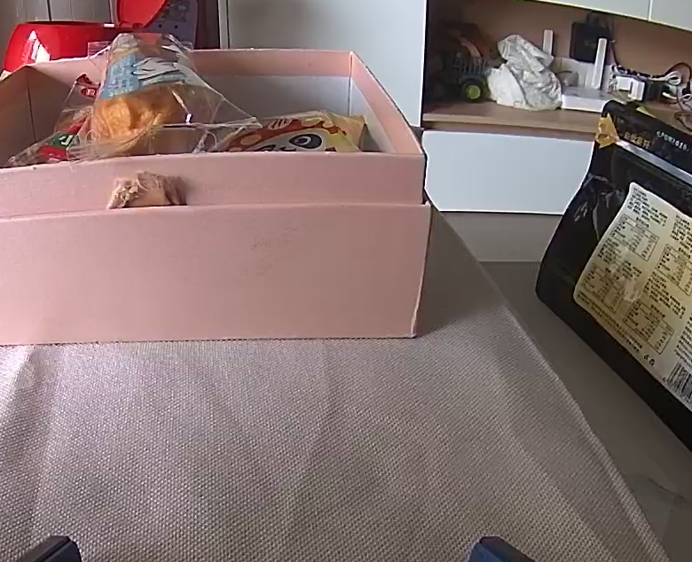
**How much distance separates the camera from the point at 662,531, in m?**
0.307 m.

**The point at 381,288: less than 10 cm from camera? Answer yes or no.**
No.

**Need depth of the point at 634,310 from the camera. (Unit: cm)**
40.9 cm.

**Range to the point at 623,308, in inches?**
16.5 in.

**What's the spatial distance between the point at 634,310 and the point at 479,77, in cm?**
134.6 cm.

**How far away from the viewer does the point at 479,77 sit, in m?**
1.630 m.

